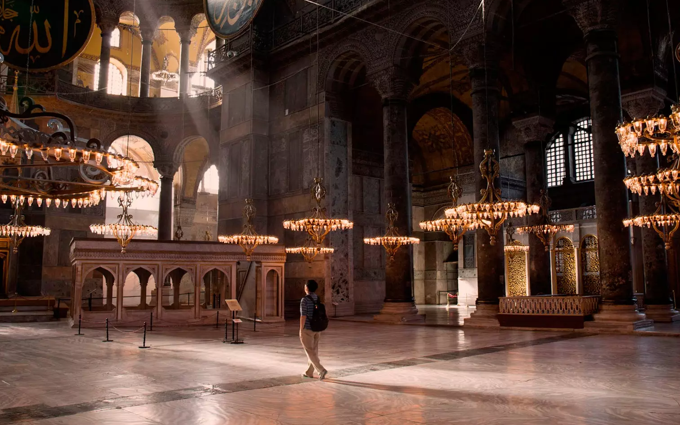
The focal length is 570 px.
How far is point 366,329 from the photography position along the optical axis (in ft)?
40.6

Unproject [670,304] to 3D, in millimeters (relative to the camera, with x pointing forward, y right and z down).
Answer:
(13525, 7823, 2172)

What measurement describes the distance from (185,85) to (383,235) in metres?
10.6

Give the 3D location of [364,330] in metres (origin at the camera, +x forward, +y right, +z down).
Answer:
(12.28, 0.52, 2.52)

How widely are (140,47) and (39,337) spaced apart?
63.0ft

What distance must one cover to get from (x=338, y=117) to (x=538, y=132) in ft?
18.8

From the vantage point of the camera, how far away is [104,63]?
21.9m

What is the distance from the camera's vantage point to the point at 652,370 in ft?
20.9

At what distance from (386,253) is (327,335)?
4120 millimetres

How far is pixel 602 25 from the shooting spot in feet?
35.9

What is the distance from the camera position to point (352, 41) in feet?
52.5

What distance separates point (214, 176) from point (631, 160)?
1905cm

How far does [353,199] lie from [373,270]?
2.25 meters

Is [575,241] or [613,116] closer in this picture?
[613,116]

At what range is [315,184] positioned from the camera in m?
11.9

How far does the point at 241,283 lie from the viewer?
1583cm

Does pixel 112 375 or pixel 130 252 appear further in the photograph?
pixel 130 252

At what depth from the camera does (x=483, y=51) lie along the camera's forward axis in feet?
41.9

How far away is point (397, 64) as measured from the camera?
584 inches

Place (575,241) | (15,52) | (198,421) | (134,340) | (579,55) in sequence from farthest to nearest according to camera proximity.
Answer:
(575,241) → (579,55) → (15,52) → (134,340) → (198,421)

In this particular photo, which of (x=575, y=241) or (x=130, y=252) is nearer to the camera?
(x=130, y=252)

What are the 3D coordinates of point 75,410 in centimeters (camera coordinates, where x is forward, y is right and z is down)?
(467, -214, 161)

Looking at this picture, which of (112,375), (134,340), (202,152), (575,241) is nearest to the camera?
(112,375)
